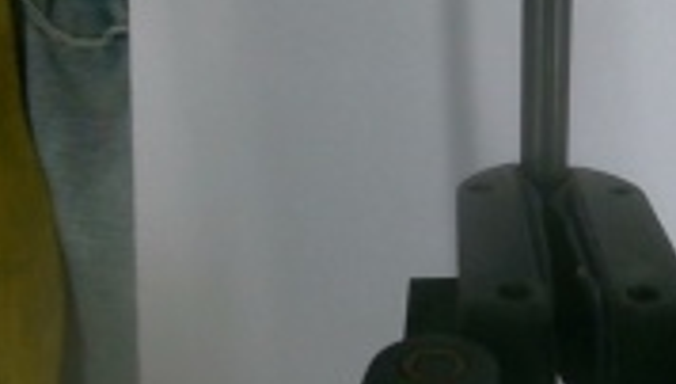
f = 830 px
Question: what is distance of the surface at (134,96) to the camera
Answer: The depth is 20.1 cm.

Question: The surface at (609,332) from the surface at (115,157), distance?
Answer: Somewhere around 21.7 cm.

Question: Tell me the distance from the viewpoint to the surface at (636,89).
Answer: Close to 16.7 cm.

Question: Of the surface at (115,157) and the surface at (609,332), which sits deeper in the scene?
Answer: That's the surface at (115,157).

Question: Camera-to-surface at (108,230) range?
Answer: 26.0 cm.

